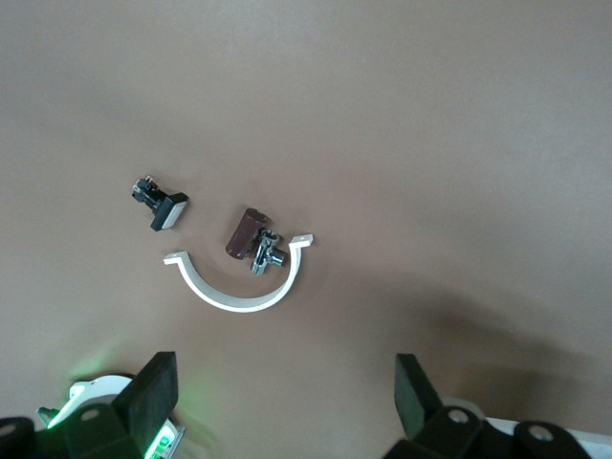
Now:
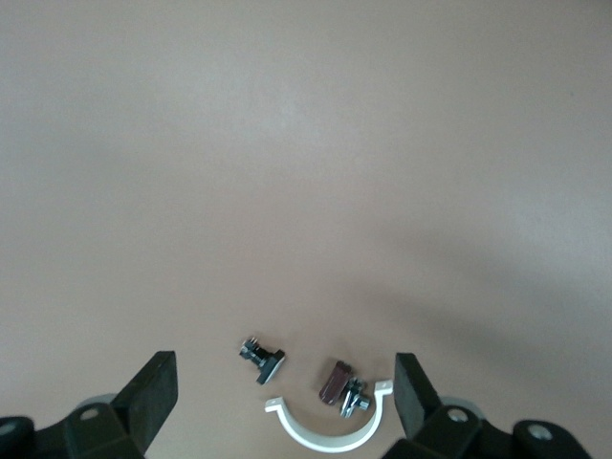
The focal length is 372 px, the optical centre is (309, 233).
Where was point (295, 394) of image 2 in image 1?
[200, 248]
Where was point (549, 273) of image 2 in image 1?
[514, 106]
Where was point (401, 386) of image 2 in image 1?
on the gripper
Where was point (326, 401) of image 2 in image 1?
[234, 254]
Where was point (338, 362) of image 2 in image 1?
[249, 209]
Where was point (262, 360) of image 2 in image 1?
[156, 202]
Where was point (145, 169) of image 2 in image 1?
out of view
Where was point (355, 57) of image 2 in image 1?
out of view
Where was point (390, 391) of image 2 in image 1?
[307, 244]
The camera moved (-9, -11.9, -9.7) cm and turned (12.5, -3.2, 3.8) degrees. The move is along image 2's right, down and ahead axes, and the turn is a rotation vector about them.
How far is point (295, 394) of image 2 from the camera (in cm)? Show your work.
Match in image 1: (200, 248)
Lens distortion: small
With the camera's turn undone = (200, 248) rotated by (-12.5, 3.2, -3.8) degrees = (223, 337)
Shift in x = 223 - 295 = -72 px
Pixels from centre = 223 - 309 = -86 px
Depth = (focal length * move right - pixels from centre * move ahead) / shift = (372 * (-9) - (-86) * (-9.7)) / (-72) = (-3348 - 834.2) / (-72) = -4182.2 / (-72) = 58.1 cm
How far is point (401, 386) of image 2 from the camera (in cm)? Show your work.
Match in image 1: it moves with the camera, so can't triangulate
Estimated depth ≈ 14.8 cm
